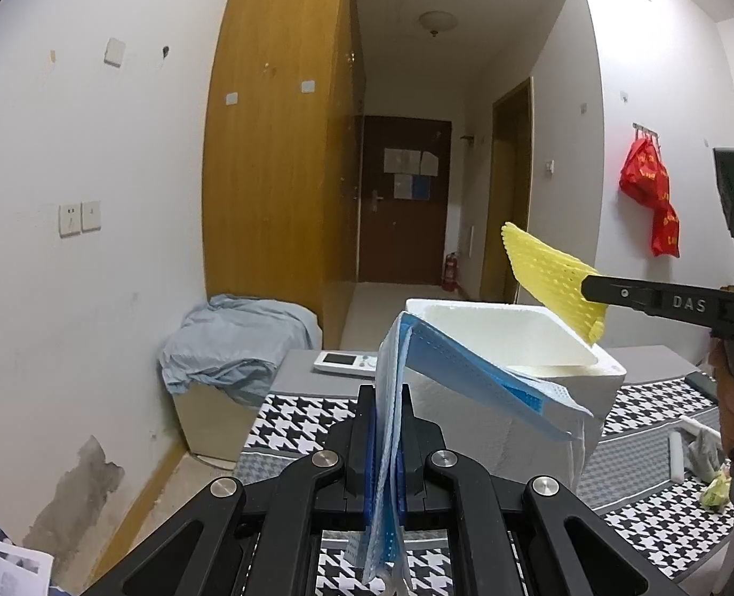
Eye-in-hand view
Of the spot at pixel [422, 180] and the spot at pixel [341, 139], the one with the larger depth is the spot at pixel [422, 180].
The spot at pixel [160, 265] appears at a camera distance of 3.6 ft.
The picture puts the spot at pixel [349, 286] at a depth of 9.7 ft.
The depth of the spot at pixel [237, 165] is 4.3 ft.
